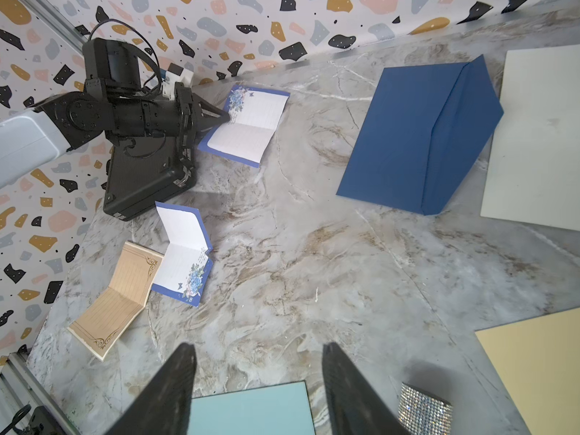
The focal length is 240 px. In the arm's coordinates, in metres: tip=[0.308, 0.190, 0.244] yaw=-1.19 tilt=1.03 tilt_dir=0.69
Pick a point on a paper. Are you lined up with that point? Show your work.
Paper: pixel (252, 125)
Going straight down, the gripper lands at: (353, 355)
Offset right in the image ~ -0.126 m
Offset up in the image ~ 0.376 m
Image right, in the arm's axes = (cos(yaw), sin(yaw)) = (cos(-1.19), sin(-1.19)) = (0.372, -0.928)
Image up, in the arm's axes = (-sin(yaw), cos(yaw)) = (0.928, 0.372)
Move = offset right * image right + offset up * image up = -0.126 * (0.372, -0.928) + 0.376 * (0.928, 0.372) = (0.302, 0.257) m
New position = tip + move = (0.308, 0.190) + (0.302, 0.257) = (0.610, 0.447) m
Distance to move = sqrt(0.302**2 + 0.257**2) = 0.397 m
Lined up (within 0.02 m)? 0.397 >= 0.02, so no
